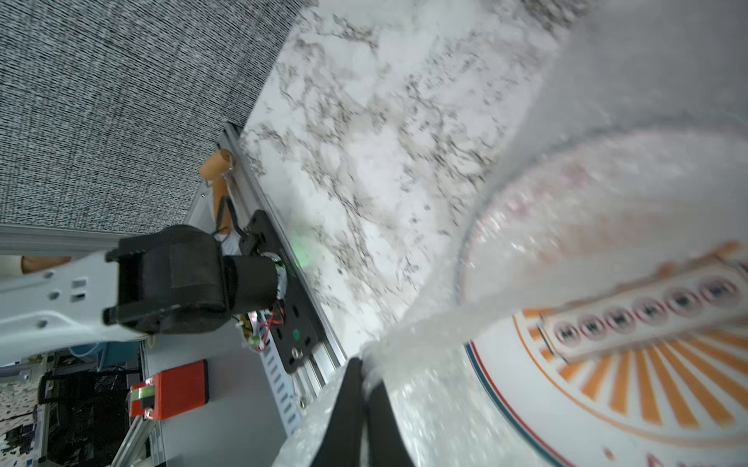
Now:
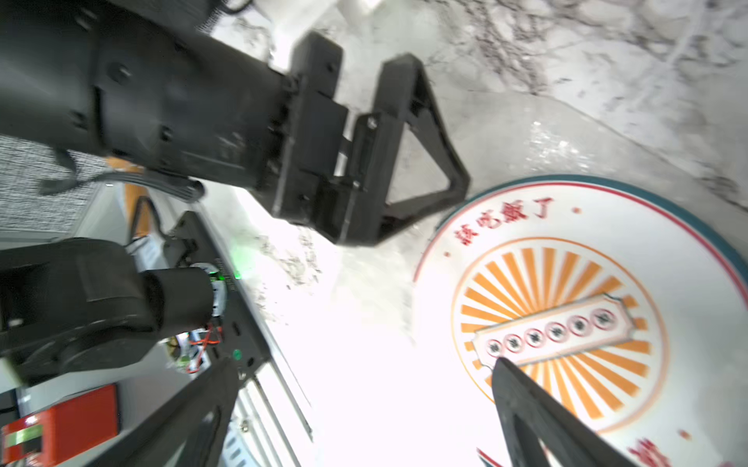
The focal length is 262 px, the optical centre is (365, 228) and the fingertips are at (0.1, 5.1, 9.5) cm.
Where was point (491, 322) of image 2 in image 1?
[560, 305]
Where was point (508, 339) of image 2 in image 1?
[585, 324]
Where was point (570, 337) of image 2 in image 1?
[670, 317]
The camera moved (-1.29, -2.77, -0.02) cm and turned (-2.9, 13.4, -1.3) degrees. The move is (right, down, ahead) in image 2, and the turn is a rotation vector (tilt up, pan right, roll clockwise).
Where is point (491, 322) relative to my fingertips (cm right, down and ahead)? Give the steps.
In image 1: (560, 305)
Lens distortion: small
With the camera's turn undone = (560, 305) rotated by (2.9, -13.4, 1.3) degrees = (475, 285)
Parallax in y = 285 - 322 = -37 px
Pixels from centre = 285 - 228 = 57 px
Depth = (focal length × move down - pixels from centre × move ahead) / parallax = (262 × (-2.77) - 57 × (-0.02)) / (-37) = (-725.74 - (-1.14)) / (-37) = -724.6 / (-37) = 19.6 cm
Right of the camera ≈ 9.4 cm
Down from the camera ≈ 6.6 cm
From the fingertips = (right, down, depth) - fingertips = (9.4, 6.6, 19.6) - (0.1, 5.1, 9.5) = (9.3, 1.5, 10.1) cm
Between the fingers? no
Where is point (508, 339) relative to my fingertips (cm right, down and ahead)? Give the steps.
In image 1: (585, 324)
Lens distortion: small
With the camera's turn undone = (585, 324) rotated by (2.9, -13.4, 1.3) degrees = (492, 300)
Parallax in y = 300 - 339 = -39 px
Pixels from centre = 300 - 228 = 72 px
Depth = (focal length × move down - pixels from centre × move ahead) / parallax = (262 × (-2.77) - 72 × (-0.02)) / (-39) = (-725.74 - (-1.44)) / (-39) = -724.3 / (-39) = 18.6 cm
Right of the camera ≈ 10.2 cm
Down from the camera ≈ 7.4 cm
From the fingertips = (right, down, depth) - fingertips = (10.2, 7.4, 18.6) - (0.1, 5.1, 9.5) = (10.1, 2.3, 9.1) cm
Between the fingers? no
